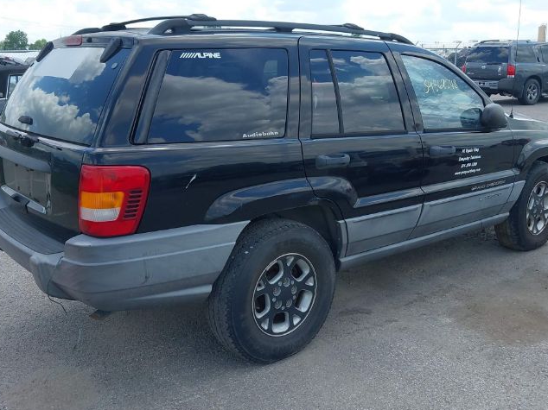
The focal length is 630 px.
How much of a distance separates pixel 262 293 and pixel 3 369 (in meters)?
1.52

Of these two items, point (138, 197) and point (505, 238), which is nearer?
point (138, 197)

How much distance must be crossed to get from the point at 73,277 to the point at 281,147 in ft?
4.20

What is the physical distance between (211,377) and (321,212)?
45.4 inches

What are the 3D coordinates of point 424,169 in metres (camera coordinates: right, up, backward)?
(1.02, 0.24, -4.22)

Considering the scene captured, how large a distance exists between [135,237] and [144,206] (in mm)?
157

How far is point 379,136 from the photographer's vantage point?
13.0ft

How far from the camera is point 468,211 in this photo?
4.68 meters

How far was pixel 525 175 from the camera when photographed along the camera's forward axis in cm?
514

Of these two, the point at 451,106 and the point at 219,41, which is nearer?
the point at 219,41

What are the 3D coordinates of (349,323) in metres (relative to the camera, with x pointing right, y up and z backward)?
(0.50, -0.78, -4.12)

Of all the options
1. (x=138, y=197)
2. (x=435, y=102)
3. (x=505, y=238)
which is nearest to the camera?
(x=138, y=197)

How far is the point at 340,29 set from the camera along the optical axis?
4.20 meters

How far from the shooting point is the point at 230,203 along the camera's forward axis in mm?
3265

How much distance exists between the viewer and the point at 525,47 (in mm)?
16913

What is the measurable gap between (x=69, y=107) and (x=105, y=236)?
0.79 meters

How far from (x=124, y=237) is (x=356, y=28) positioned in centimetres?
237

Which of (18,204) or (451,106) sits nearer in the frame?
(18,204)

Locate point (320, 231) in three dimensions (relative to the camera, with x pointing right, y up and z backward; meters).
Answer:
(0.29, -0.16, -3.88)

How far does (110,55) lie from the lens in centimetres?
324

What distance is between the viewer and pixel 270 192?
3387 mm

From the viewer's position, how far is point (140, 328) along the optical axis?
160 inches

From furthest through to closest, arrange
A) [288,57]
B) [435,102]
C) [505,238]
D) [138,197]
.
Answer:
[505,238], [435,102], [288,57], [138,197]
